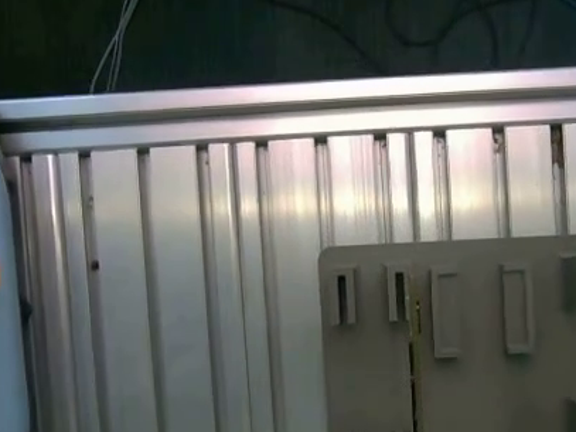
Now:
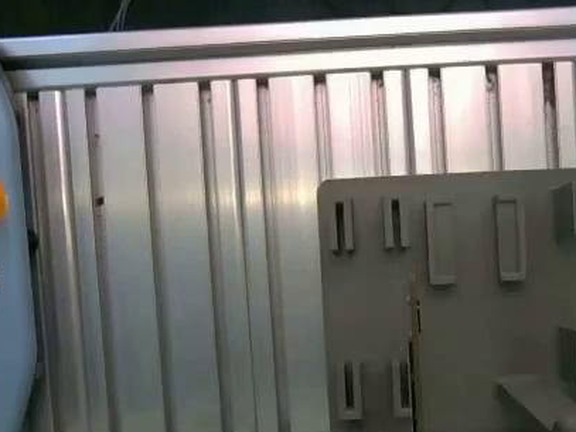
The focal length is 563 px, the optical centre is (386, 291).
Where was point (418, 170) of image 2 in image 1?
[422, 235]
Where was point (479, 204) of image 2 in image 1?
[485, 273]
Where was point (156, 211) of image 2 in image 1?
[153, 277]
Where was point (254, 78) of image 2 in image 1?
[252, 141]
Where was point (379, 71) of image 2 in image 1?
[383, 133]
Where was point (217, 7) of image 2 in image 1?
[216, 27]
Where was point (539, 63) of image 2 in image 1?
[547, 124]
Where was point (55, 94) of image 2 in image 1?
[48, 157]
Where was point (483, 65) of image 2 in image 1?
[489, 127]
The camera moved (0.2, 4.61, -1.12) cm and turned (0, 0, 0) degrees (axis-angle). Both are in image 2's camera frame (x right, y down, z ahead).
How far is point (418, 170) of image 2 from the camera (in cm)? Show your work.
Match in image 1: (422, 235)
Lens distortion: small
With the camera's turn undone = (422, 235) rotated by (0, 0, 0) degrees = (422, 235)
Shift in y = 235 − 170 = 65 px
Pixels from centre = 235 − 291 = -56 px
Depth = (focal length × move down − pixels from centre × move ahead) / shift = (563 × 4.61 − (-56) × (-1.12)) / 65 = (2595.43 − 62.72) / 65 = 2532.71 / 65 = 39.0 cm
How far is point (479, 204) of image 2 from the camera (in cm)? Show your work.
Match in image 1: (485, 273)
Lens distortion: small
With the camera's turn undone = (485, 273) rotated by (0, 0, 0) degrees = (485, 273)
Shift in y = 273 − 204 = 69 px
Pixels from centre = 273 − 291 = -18 px
Depth = (focal length × move down − pixels from centre × move ahead) / shift = (563 × 4.61 − (-18) × (-1.12)) / 69 = (2595.43 − 20.16) / 69 = 2575.27 / 69 = 37.3 cm
